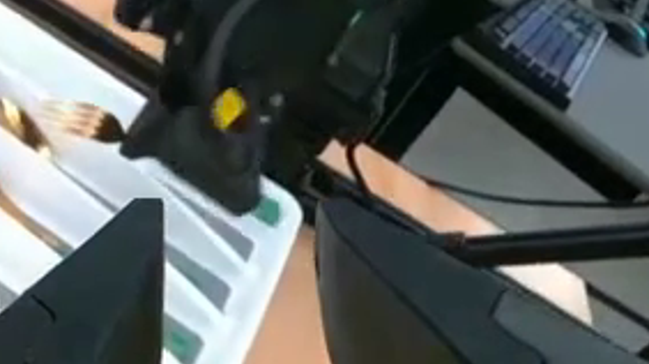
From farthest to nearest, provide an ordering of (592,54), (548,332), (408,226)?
(592,54)
(408,226)
(548,332)

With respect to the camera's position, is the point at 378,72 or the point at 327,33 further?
the point at 378,72

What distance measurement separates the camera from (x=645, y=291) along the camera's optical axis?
2982 millimetres

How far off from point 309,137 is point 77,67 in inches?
7.87

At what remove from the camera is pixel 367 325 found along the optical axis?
93mm

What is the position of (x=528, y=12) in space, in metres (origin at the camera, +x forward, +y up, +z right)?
(1.192, 0.260, 0.302)

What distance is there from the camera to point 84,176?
0.537 m

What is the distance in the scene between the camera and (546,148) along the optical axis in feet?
3.434

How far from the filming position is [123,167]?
542 mm

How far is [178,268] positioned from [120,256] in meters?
0.456

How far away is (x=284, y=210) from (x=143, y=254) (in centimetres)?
51.5

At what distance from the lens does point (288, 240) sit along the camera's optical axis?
1.868 feet

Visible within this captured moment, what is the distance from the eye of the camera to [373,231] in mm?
95

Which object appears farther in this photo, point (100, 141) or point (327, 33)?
point (100, 141)

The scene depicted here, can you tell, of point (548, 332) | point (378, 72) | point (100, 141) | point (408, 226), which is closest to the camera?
point (548, 332)

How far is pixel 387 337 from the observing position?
8.7cm

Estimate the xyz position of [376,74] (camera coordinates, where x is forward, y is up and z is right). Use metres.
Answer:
(0.585, 0.083, 0.037)

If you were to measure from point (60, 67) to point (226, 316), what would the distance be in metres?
0.232

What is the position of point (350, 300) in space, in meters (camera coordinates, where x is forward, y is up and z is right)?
(0.098, -0.015, 0.003)

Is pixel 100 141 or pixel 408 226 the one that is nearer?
pixel 100 141

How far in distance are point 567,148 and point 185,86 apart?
77.0 centimetres

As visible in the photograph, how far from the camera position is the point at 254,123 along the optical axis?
363 mm

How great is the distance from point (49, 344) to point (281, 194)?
1.777ft
